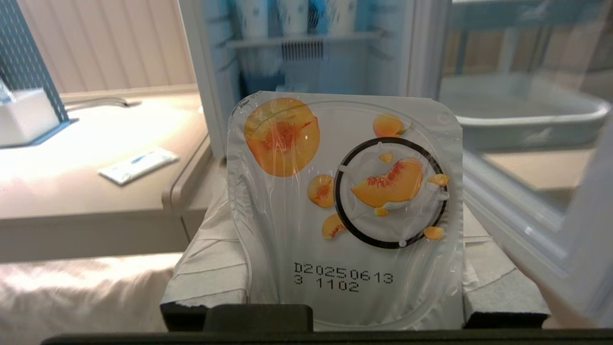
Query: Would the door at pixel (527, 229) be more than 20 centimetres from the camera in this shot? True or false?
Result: true
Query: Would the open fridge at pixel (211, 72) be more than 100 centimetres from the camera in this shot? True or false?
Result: false
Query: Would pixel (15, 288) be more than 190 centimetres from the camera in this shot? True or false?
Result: false
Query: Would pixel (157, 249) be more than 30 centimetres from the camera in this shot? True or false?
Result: true
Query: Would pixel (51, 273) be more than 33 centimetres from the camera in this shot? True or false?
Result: true
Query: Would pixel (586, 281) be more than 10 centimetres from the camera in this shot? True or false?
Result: true
